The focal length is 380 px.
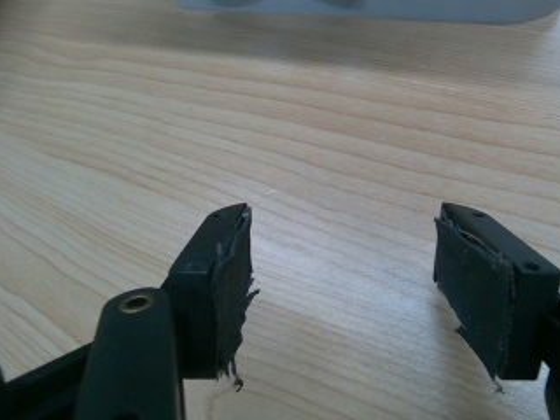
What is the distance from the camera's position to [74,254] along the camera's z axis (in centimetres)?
17.5

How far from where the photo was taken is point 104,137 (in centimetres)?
21.3

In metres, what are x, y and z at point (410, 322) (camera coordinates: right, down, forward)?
(0.040, 0.035, 0.114)

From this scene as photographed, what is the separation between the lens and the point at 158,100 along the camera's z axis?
8.45 inches

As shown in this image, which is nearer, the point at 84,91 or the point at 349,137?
the point at 349,137

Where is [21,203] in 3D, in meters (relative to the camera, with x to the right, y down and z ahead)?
(-0.132, -0.003, 0.206)

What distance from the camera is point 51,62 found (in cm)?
27.8

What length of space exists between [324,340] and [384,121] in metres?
0.09

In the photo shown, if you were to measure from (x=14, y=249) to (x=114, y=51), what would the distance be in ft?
0.47

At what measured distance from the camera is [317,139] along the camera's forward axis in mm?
164

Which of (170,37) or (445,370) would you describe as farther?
(170,37)

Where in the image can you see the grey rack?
[378,7]

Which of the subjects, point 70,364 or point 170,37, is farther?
point 170,37

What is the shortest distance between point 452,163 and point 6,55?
33.8 centimetres

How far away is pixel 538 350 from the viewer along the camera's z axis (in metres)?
0.07

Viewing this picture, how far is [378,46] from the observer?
0.18 metres

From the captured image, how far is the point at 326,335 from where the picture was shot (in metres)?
0.12

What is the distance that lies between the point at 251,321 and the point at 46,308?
0.304 ft
